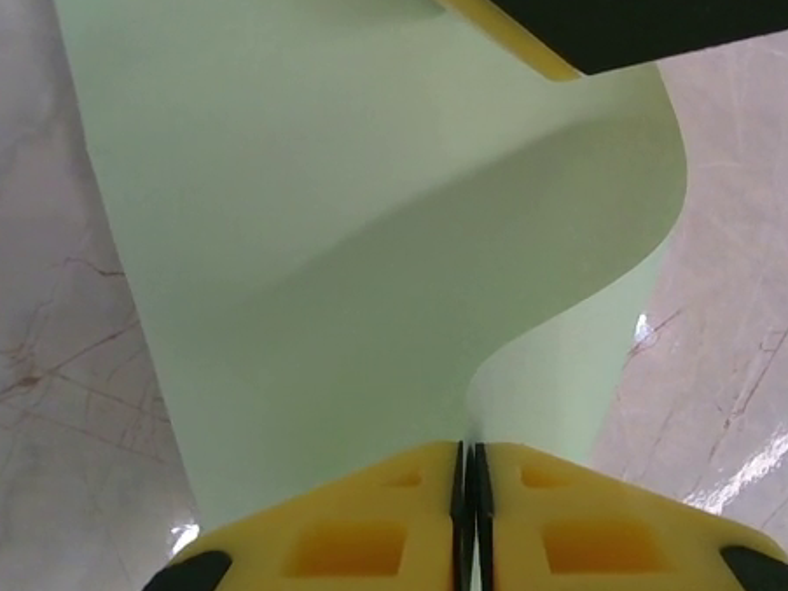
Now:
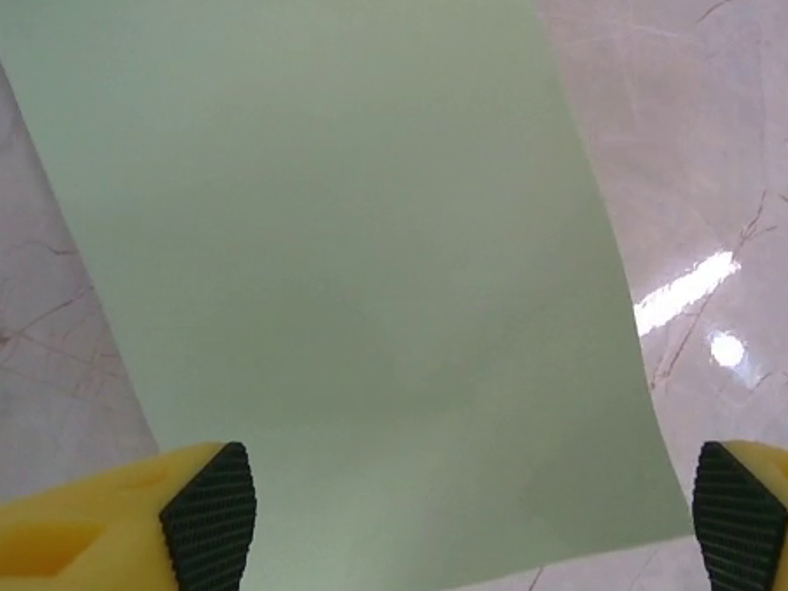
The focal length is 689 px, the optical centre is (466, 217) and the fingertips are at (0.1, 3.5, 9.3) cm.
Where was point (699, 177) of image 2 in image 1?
out of view
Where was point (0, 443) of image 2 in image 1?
[24, 505]
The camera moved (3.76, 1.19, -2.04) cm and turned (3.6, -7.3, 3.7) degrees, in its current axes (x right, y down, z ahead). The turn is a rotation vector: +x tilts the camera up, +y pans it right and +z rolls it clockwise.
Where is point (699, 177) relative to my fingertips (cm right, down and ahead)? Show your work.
Match in image 1: out of view, so can't triangulate
Depth ~ 16.8 cm
Right of the camera = (x - centre x) * depth / focal length = (699 - 466) * 16.8 / 689 = 5.7 cm
Down from the camera = (y - centre y) * depth / focal length = (177 - 217) * 16.8 / 689 = -1.0 cm
From the fingertips = (right, down, depth) - fingertips = (5.7, -1.0, 16.8) - (0.1, 3.5, 9.3) = (5.6, -4.5, 7.5) cm
Between the fingers? no
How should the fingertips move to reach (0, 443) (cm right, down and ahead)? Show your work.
Match in image 1: (24, 505)
Lens distortion: small
With the camera's turn undone = (24, 505) rotated by (-3.6, 7.3, -3.7) degrees = (148, 560)
Parallax in x = 148 - 0 = 148 px
Pixels from centre = 148 - 466 = -318 px
Depth = (focal length * move right - pixels from centre * move ahead) / parallax = (689 * 3.76 - (-318) * (-2.04)) / 148 = (2590.64 - 648.72) / 148 = 1941.92 / 148 = 13.1 cm
Right of the camera ~ -9.0 cm
Down from the camera ~ 4.4 cm
From the fingertips = (right, down, depth) - fingertips = (-9.0, 4.4, 13.1) - (0.1, 3.5, 9.3) = (-9.1, 0.9, 3.8) cm
Between the fingers? no
